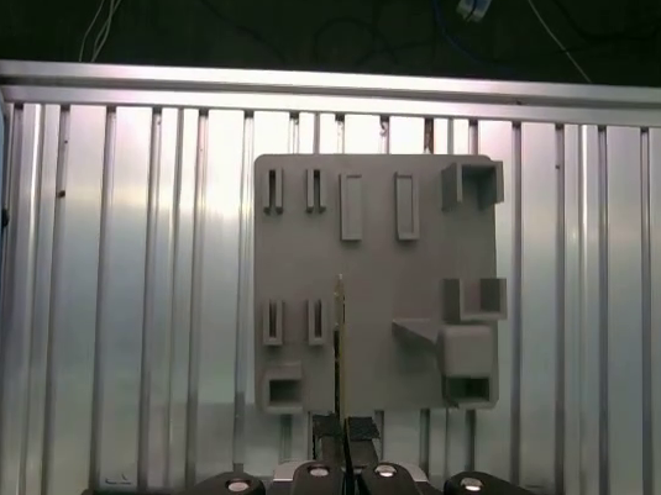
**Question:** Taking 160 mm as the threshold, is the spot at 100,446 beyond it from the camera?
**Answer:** yes

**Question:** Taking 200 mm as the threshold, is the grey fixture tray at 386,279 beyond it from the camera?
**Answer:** yes

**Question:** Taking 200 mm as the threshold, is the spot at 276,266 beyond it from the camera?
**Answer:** yes

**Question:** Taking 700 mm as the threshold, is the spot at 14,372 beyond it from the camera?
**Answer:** no

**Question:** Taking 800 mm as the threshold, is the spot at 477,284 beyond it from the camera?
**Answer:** no

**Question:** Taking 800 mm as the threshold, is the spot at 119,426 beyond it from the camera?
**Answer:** no

